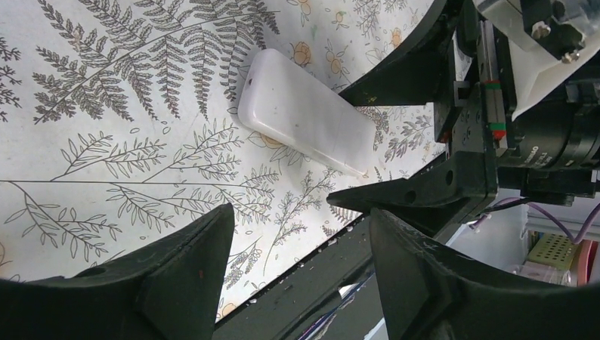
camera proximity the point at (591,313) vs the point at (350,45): the point at (591,313)
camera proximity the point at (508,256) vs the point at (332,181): the point at (332,181)
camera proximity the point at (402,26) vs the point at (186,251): the point at (186,251)
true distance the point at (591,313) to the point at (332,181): 24.7 centimetres
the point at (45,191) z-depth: 15.2 centimetres
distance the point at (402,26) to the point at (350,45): 9.5 centimetres
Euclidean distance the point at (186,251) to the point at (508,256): 75.0 centimetres
